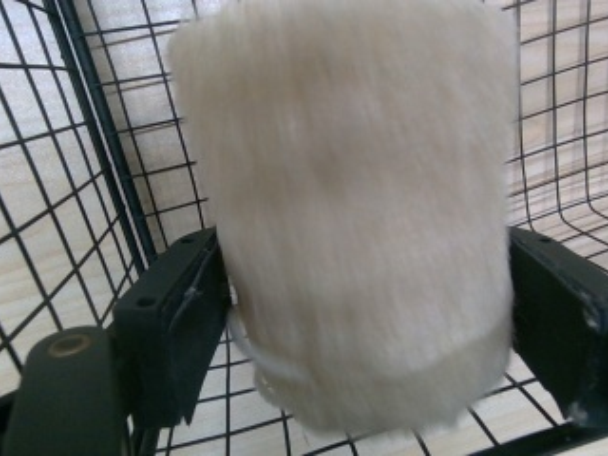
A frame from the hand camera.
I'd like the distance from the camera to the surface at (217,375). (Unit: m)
0.157
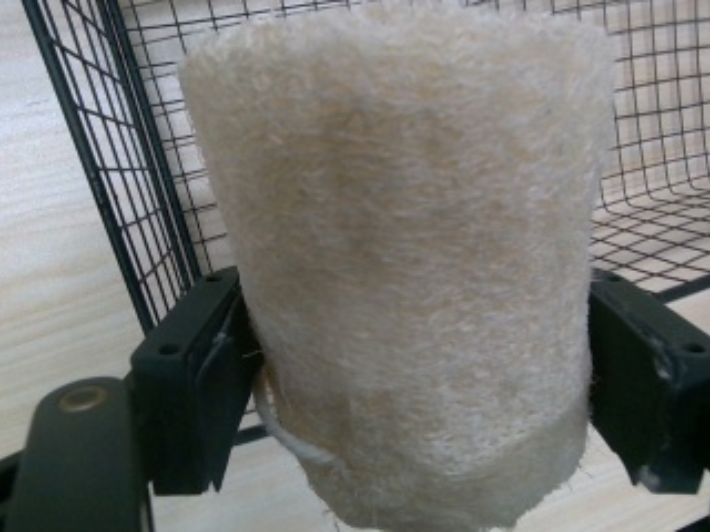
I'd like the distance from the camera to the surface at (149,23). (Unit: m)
0.171
